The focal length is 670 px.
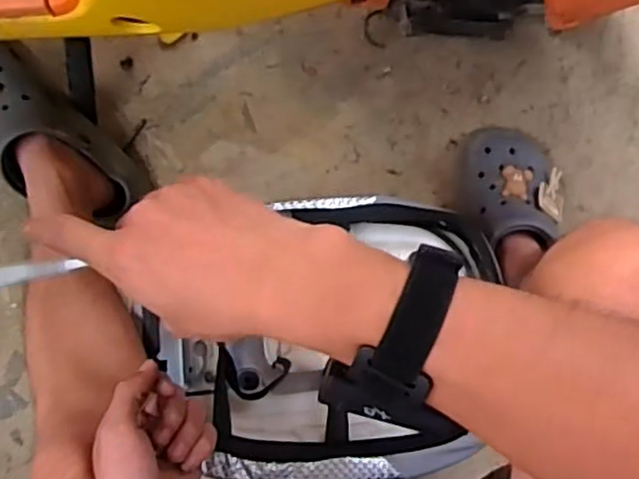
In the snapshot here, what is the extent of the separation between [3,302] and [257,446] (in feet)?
1.126

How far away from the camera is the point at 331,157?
2.618ft

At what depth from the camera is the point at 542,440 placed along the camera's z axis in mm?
270

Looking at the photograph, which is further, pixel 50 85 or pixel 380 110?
pixel 380 110

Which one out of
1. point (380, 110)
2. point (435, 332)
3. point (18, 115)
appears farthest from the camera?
point (380, 110)

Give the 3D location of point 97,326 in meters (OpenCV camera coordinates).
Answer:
(-0.194, 0.078, 0.592)

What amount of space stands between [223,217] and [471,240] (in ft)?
1.303

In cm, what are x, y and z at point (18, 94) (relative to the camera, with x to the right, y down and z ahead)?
(-30.8, -14.7, 71.4)

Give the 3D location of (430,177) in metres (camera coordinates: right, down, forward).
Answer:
(0.132, -0.071, 0.792)

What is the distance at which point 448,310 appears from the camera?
278 millimetres

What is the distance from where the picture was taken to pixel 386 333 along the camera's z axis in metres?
0.279

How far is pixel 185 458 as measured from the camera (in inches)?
17.99

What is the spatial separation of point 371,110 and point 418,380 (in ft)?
1.885

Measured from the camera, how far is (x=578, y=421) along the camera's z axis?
25.7 cm

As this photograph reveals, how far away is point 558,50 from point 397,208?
0.320m

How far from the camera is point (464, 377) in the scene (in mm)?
273

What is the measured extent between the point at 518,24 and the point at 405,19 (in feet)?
0.800

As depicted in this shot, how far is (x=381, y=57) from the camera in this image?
827 mm

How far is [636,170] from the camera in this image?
2.561 feet

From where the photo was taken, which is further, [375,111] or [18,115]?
[375,111]

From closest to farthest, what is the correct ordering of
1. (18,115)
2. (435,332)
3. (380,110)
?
(435,332), (18,115), (380,110)

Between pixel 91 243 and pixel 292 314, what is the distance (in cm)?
11.3
